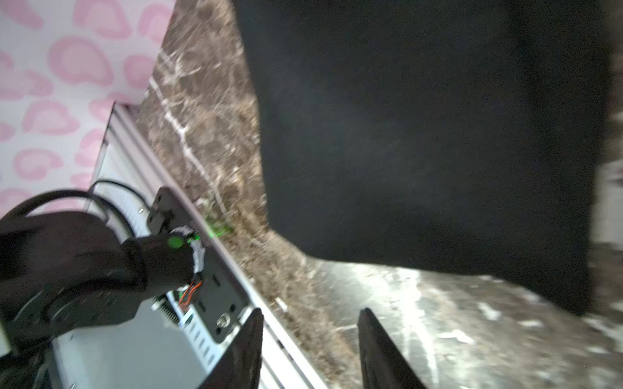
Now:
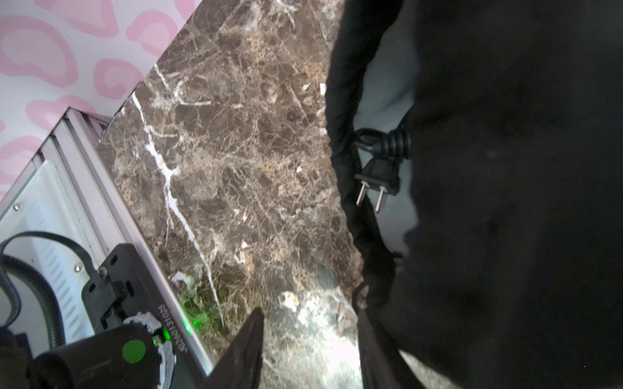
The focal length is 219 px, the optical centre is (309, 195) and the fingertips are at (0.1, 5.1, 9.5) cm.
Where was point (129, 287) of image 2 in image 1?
[171, 213]
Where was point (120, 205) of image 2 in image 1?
[158, 163]
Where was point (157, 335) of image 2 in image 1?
[190, 237]
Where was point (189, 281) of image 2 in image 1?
[206, 203]
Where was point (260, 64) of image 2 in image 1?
[228, 24]
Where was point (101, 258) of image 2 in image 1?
[152, 200]
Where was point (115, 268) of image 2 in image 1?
[161, 203]
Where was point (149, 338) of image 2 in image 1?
[185, 238]
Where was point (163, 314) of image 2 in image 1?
[193, 226]
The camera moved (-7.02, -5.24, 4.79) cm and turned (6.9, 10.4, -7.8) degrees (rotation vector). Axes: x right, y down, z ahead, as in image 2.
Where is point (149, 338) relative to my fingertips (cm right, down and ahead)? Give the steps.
Same point in image 1: (185, 238)
Lens distortion: small
Without the rotation = (185, 238) rotated by (-6.9, -10.4, 7.8) degrees = (113, 251)
Parallax in y = 251 - 338 = -87 px
Pixels from centre = 251 - 195 = 56 px
Depth = (focal length * move down - pixels from centre * move ahead) / parallax = (219 * (-5.24) - 56 * 4.79) / (-87) = (-1147.56 - 268.24) / (-87) = -1415.8 / (-87) = 16.3 cm
Right of the camera ~ -11.9 cm
Down from the camera ~ 10.0 cm
From the fingertips = (right, down, depth) - fingertips = (-11.9, 10.0, 16.3) - (0.1, 5.1, 9.5) = (-12.0, 4.9, 6.8) cm
Is that point where the fingertips would close? no
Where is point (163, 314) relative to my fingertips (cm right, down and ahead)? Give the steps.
Same point in image 1: (193, 226)
Lens distortion: small
Without the rotation = (193, 226) rotated by (-6.9, -10.4, 7.8) degrees = (127, 238)
Parallax in y = 238 - 314 = -76 px
Pixels from centre = 238 - 195 = 43 px
Depth = (focal length * move down - pixels from centre * move ahead) / parallax = (219 * (-5.24) - 43 * 4.79) / (-76) = (-1147.56 - 205.97) / (-76) = -1353.53 / (-76) = 17.8 cm
Right of the camera ~ -11.9 cm
Down from the camera ~ 9.1 cm
From the fingertips = (right, down, depth) - fingertips = (-11.9, 9.1, 17.8) - (0.1, 5.1, 9.5) = (-12.0, 4.0, 8.3) cm
Is that point where the fingertips would close? no
